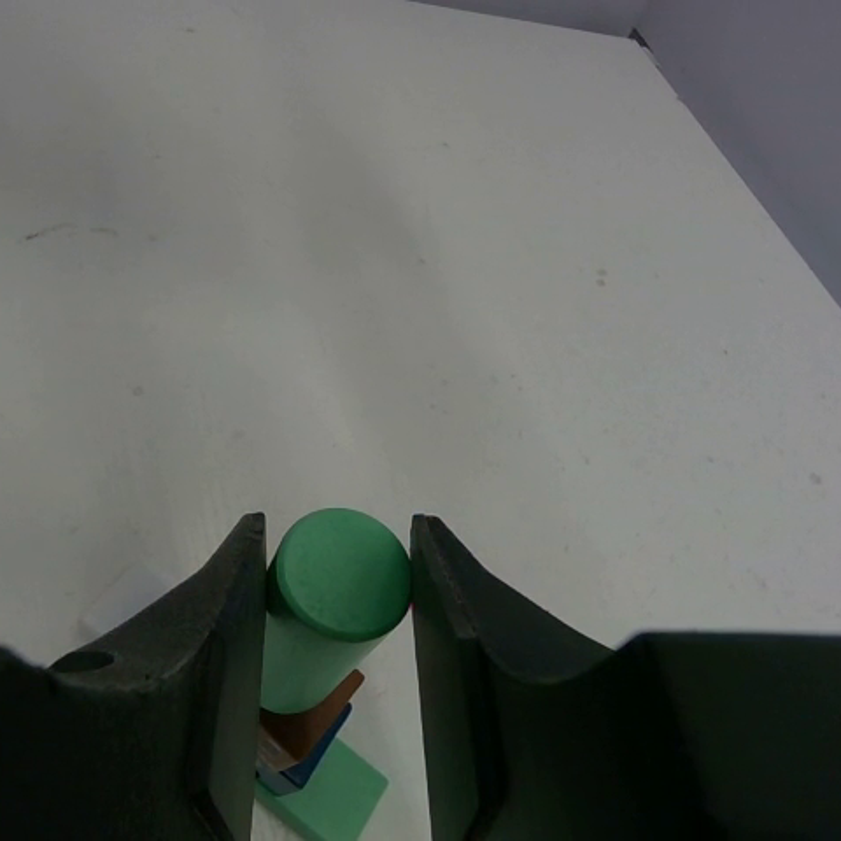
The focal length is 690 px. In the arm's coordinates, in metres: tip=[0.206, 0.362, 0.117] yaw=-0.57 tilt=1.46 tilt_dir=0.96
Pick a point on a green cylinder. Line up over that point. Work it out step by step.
Green cylinder: pixel (339, 579)
Going straight down, the gripper lands at: (225, 666)
Error right in the picture ≈ -0.006 m, ignoring height (the point only appears right of the landing spot because of the viewpoint)
Error up in the picture ≈ -0.019 m, ignoring height (the point only appears above the landing spot because of the viewpoint)
Picture right, in the arm's axes = (cos(yaw), sin(yaw)) = (cos(-0.57), sin(-0.57)) = (0.842, -0.540)
Picture up, in the arm's axes = (-sin(yaw), cos(yaw)) = (0.540, 0.842)
Move = error right * picture right + error up * picture up = -0.006 * (0.842, -0.540) + (-0.019) * (0.540, 0.842) = (-0.015, -0.013) m
New position = tip + move = (0.206, 0.362) + (-0.015, -0.013) = (0.191, 0.349) m
Distance to move = sqrt((-0.015)^2 + (-0.013)^2) = 0.01985 m
Lined up before moving (within 0.02 m)? 0.01985 < 0.02, so yes
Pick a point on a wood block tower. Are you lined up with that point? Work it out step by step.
Wood block tower: pixel (310, 754)
Going straight down, the gripper lands at: (225, 666)
Error right in the picture ≈ 0.017 m
Error up in the picture ≈ -0.036 m
Picture right, in the arm's axes = (cos(yaw), sin(yaw)) = (cos(-0.57), sin(-0.57)) = (0.842, -0.540)
Picture up, in the arm's axes = (-sin(yaw), cos(yaw)) = (0.540, 0.842)
Move = error right * picture right + error up * picture up = 0.017 * (0.842, -0.540) + (-0.036) * (0.540, 0.842) = (-0.005, -0.039) m
New position = tip + move = (0.206, 0.362) + (-0.005, -0.039) = (0.201, 0.323) m
Distance to move = sqrt((-0.005)^2 + (-0.039)^2) = 0.039 m
Lined up (within 0.02 m)? 0.039 >= 0.02, so no
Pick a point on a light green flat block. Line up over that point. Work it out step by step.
Light green flat block: pixel (339, 799)
Going straight down, the gripper lands at: (225, 666)
Error right in the picture ≈ 0.040 m
Error up in the picture ≈ -0.044 m
Picture right, in the arm's axes = (cos(yaw), sin(yaw)) = (cos(-0.57), sin(-0.57)) = (0.842, -0.540)
Picture up, in the arm's axes = (-sin(yaw), cos(yaw)) = (0.540, 0.842)
Move = error right * picture right + error up * picture up = 0.040 * (0.842, -0.540) + (-0.044) * (0.540, 0.842) = (0.010, -0.059) m
New position = tip + move = (0.206, 0.362) + (0.010, -0.059) = (0.216, 0.303) m
Distance to move = sqrt(0.010^2 + (-0.059)^2) = 0.060 m
Lined up before moving (within 0.02 m)? 0.060 >= 0.02, so no
